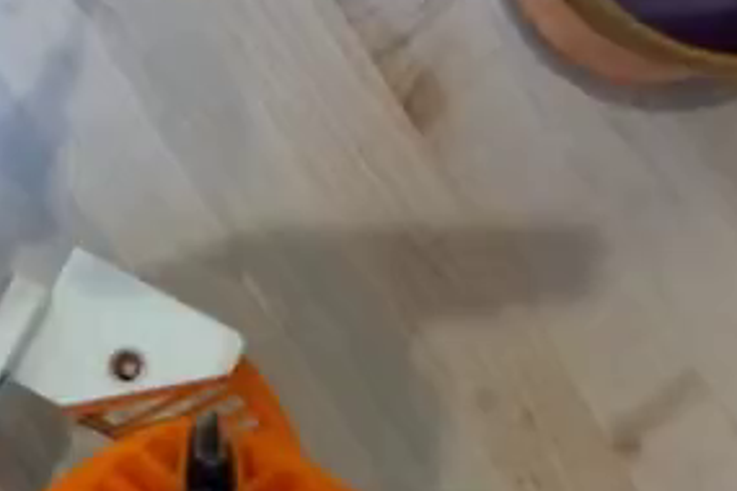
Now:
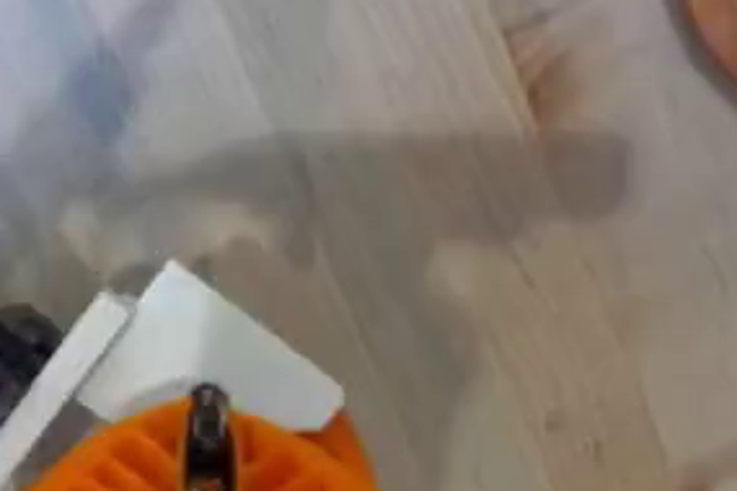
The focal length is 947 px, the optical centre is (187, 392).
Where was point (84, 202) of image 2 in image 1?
[21, 250]
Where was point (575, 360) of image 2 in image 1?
[491, 339]
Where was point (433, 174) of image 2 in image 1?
[333, 189]
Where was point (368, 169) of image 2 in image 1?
[275, 192]
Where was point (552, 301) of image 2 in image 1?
[460, 287]
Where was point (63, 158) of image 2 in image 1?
[1, 221]
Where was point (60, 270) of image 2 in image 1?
hidden
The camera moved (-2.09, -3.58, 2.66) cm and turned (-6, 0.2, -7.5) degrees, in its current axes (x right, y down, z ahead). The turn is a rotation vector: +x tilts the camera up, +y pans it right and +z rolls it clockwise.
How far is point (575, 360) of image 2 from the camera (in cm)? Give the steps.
In image 1: (491, 339)
Lens distortion: small
Corrected for the turn = (491, 339) rotated by (6, -0.2, 7.5) degrees = (501, 279)
Disparity in y = 279 − 360 = -81 px
Pixels from centre = 279 − 392 = -113 px
Depth = (focal length × move down − pixels from centre × move ahead) / disparity = (947 × (-3.58) − (-113) × 2.66) / (-81) = (-3390.26 − (-300.58)) / (-81) = -3089.68 / (-81) = 38.1 cm
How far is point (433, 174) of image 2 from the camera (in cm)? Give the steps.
In image 1: (333, 189)
Lens distortion: small
Corrected for the turn = (333, 189) rotated by (6, -0.2, 7.5) degrees = (366, 104)
Disparity in y = 104 − 174 = -70 px
Pixels from centre = 104 − 392 = -288 px
Depth = (focal length × move down − pixels from centre × move ahead) / disparity = (947 × (-3.58) − (-288) × 2.66) / (-70) = (-3390.26 − (-766.08)) / (-70) = -2624.18 / (-70) = 37.5 cm
